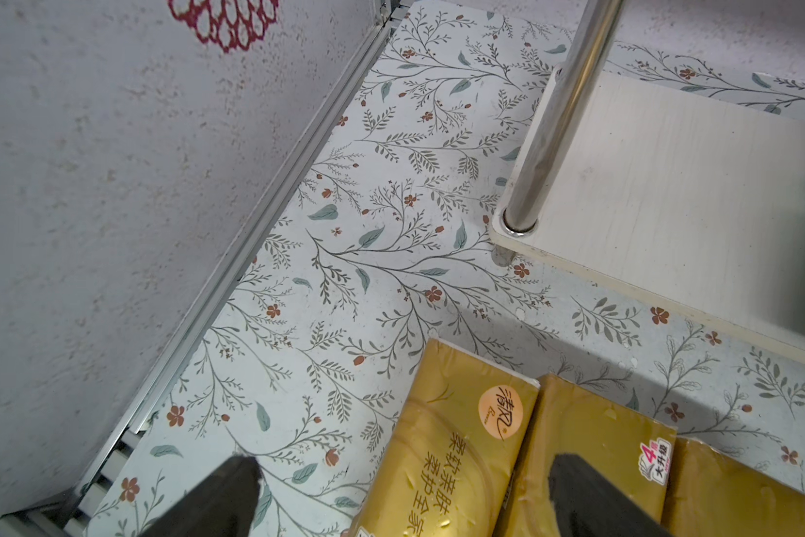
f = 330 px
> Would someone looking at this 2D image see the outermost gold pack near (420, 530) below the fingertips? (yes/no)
yes
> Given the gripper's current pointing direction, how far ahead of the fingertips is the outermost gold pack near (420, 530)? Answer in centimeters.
roughly 4.9 cm
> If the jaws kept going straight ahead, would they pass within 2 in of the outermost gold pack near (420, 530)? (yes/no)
no
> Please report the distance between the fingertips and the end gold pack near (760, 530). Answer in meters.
roughly 0.227 m
